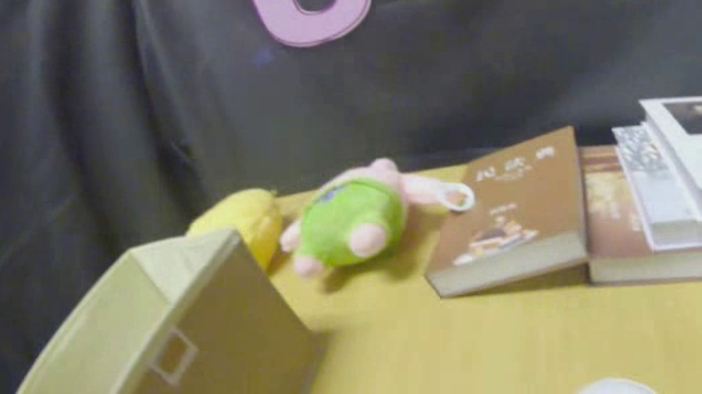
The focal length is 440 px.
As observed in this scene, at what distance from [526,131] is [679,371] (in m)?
0.640

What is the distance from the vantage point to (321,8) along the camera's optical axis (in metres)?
0.841

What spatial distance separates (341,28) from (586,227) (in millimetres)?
695

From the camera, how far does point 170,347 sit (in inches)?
11.28

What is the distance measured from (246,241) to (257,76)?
52.5 centimetres

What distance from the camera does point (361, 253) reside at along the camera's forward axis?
0.471m

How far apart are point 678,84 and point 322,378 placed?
75.3 centimetres

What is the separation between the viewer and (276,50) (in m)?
0.925

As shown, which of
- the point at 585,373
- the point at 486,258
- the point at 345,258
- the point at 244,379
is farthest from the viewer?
the point at 345,258

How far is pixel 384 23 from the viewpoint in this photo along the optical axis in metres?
0.803

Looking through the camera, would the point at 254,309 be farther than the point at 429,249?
No

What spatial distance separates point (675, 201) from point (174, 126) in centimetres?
110.4

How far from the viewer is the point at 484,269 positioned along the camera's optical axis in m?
0.399

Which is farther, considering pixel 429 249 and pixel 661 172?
pixel 429 249

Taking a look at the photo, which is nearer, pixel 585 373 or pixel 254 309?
pixel 585 373

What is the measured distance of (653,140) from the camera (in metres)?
0.439

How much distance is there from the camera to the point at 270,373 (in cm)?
37.2

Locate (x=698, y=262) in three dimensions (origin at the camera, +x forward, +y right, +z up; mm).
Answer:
(296, 304, -58)

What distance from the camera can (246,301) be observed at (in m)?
0.373

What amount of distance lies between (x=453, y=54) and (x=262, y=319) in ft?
2.092

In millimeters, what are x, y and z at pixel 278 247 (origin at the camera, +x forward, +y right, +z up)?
(698, -118, -87)

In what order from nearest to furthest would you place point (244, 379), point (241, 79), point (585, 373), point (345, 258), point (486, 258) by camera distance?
point (585, 373) → point (244, 379) → point (486, 258) → point (345, 258) → point (241, 79)

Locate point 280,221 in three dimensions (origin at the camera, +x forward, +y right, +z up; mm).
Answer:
(698, -114, -39)
